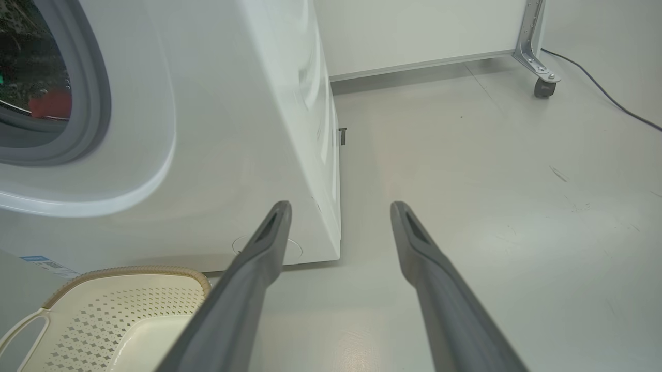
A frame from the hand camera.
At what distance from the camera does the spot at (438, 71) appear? 88.0 centimeters
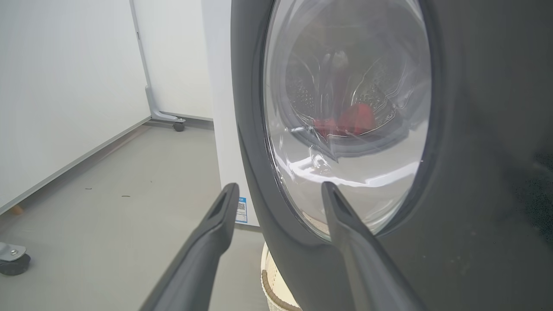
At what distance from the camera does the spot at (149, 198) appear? 60.6 centimeters
